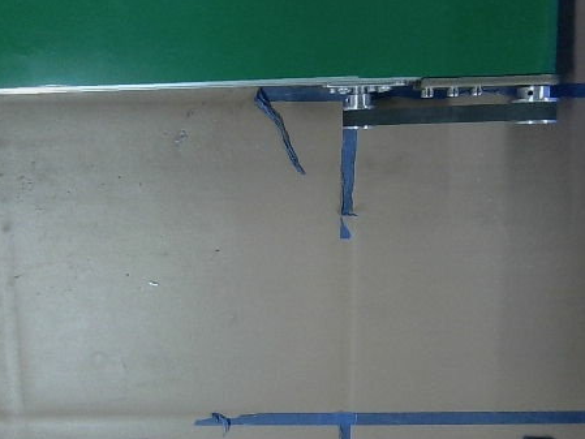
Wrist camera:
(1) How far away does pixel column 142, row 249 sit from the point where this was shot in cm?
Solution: 43.7
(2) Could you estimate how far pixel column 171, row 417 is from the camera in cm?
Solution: 45.7
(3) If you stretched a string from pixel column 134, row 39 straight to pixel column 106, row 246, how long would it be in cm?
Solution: 15.8
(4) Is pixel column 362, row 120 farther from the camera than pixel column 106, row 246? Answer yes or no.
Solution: no
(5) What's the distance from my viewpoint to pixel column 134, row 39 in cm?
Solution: 34.8
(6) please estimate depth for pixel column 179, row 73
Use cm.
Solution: 35.0
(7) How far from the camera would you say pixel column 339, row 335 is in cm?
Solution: 44.7
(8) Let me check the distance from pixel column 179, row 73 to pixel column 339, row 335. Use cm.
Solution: 22.0
